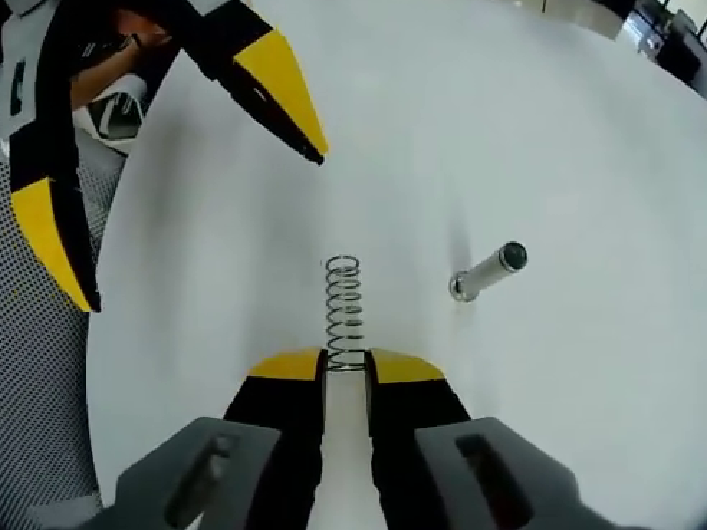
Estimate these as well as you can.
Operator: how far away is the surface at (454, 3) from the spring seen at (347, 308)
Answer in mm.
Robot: 382 millimeters
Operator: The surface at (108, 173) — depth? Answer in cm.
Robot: 18 centimeters
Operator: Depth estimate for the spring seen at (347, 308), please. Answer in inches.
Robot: 6 inches
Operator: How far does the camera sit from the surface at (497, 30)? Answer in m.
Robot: 0.25 meters
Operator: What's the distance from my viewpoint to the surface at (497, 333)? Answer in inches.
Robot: 6 inches
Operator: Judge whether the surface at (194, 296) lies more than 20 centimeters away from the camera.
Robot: no
